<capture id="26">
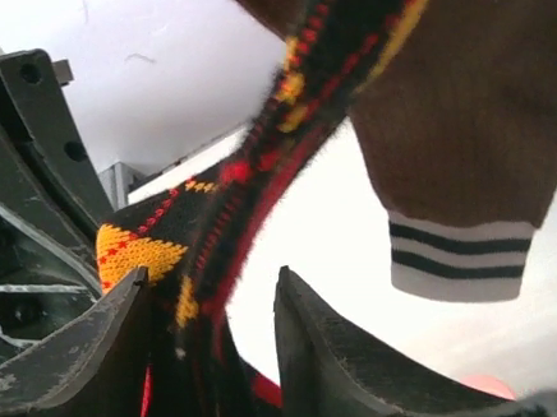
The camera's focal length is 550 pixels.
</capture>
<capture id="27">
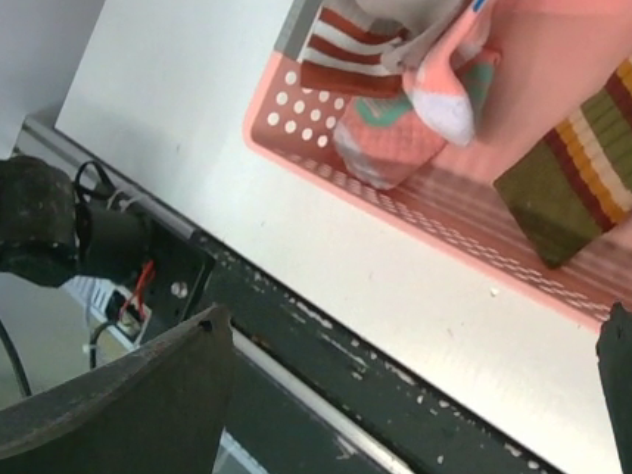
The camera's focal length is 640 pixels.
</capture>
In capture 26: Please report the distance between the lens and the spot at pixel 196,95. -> 710 millimetres
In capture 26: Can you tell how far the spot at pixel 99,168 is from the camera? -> 763 millimetres
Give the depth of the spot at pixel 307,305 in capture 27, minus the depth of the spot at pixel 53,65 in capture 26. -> 274 millimetres
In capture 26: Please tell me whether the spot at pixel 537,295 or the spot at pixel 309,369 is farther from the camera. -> the spot at pixel 537,295
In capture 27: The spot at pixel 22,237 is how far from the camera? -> 499 millimetres
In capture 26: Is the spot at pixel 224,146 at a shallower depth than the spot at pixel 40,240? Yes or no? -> no
